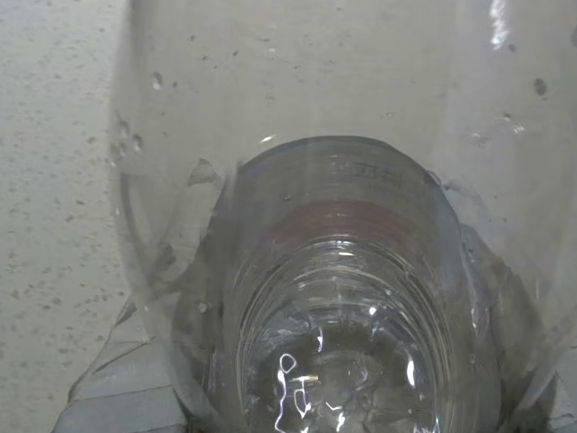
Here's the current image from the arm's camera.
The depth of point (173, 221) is 229 millimetres.
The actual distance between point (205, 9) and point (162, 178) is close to 116 millimetres.
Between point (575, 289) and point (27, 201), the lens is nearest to point (575, 289).
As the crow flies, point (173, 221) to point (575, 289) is 169 millimetres.
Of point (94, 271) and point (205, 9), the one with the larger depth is point (205, 9).
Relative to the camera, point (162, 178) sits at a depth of 243 millimetres.
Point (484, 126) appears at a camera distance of 240 millimetres.
